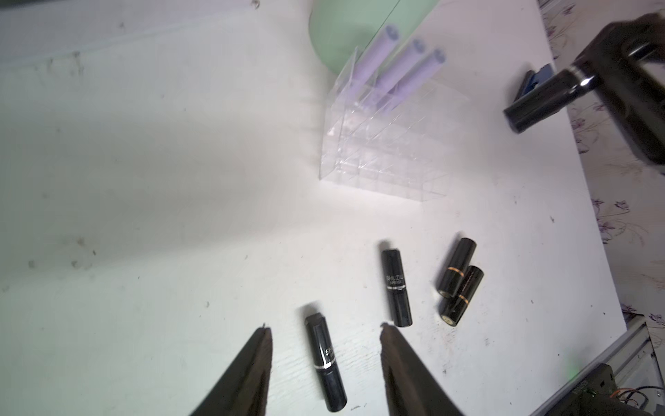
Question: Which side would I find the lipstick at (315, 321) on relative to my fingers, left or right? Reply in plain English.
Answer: The lipstick at (315, 321) is positioned to the gripper's left.

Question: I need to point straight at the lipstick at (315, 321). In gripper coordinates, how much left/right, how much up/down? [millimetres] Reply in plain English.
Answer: The alignment correction needed for the lipstick at (315, 321) in the tool frame is 12 millimeters left and 92 millimeters down.

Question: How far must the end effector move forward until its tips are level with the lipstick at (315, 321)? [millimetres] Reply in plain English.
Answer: The fingertips would draw level with the lipstick at (315, 321) after a forward move of 79 millimeters.

